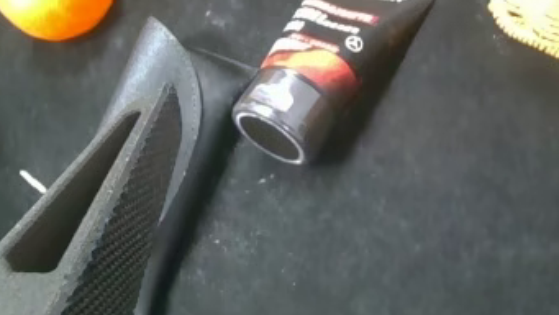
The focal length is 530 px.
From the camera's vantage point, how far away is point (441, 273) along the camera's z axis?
252 mm

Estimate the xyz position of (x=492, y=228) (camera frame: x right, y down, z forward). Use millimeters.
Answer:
(103, 34, 249)

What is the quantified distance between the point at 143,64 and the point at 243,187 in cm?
9.0

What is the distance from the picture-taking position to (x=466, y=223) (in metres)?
0.255

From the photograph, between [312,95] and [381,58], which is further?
[381,58]

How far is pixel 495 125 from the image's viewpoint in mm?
264

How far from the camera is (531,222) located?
24.4 centimetres

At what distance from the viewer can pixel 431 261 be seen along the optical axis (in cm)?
25.5

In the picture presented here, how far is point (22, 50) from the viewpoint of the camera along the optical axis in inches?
15.76

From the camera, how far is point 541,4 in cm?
23.6

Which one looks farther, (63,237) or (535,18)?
(535,18)

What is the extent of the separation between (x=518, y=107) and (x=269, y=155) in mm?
137

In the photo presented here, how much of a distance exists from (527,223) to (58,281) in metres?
0.223

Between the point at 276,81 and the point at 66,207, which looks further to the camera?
the point at 276,81

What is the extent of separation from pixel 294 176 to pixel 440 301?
10.0 centimetres

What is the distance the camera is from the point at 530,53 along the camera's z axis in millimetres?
269

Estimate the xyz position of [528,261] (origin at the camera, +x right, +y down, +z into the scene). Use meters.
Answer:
(0.116, 0.049, 0.239)

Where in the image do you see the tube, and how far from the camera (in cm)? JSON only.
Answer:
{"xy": [335, 54], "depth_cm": 27.0}
